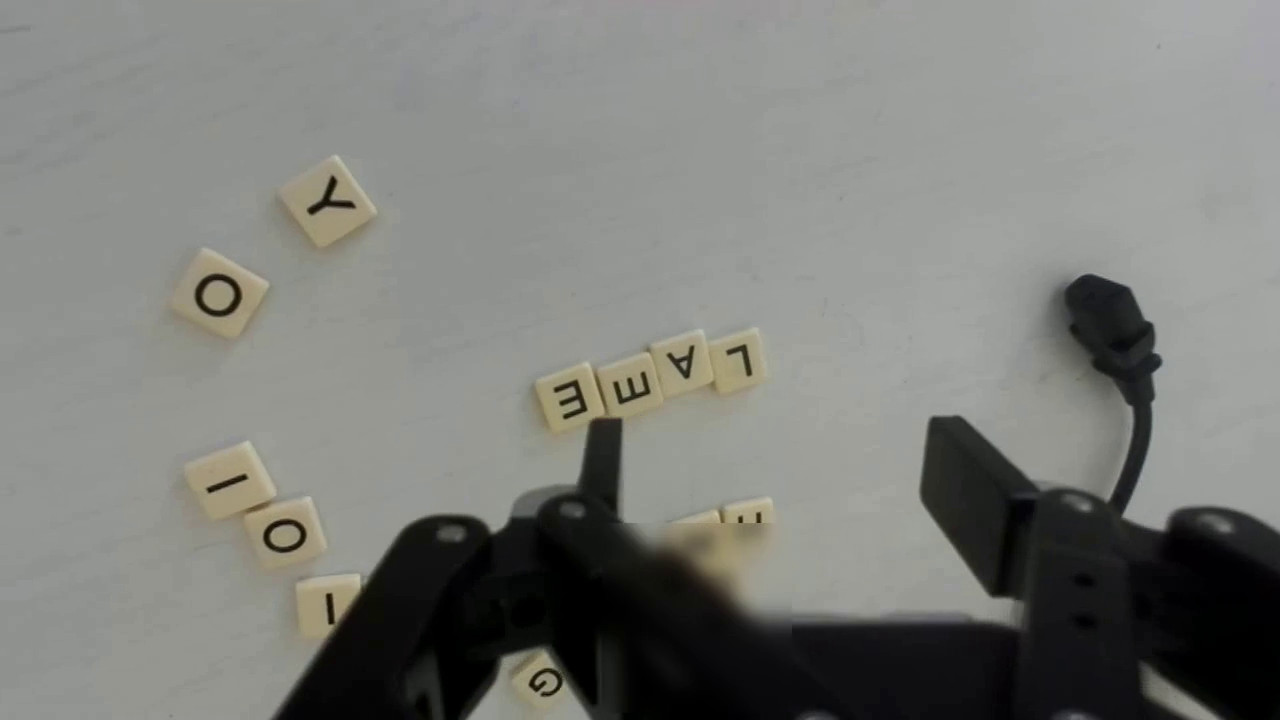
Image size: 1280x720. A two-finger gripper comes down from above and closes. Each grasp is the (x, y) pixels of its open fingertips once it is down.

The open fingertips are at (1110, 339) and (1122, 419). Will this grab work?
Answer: No

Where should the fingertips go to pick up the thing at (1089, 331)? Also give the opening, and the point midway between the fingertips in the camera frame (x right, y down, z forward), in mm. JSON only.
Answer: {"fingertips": [[1037, 382], [1171, 341]], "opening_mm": 66, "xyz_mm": [182, -1, 290]}

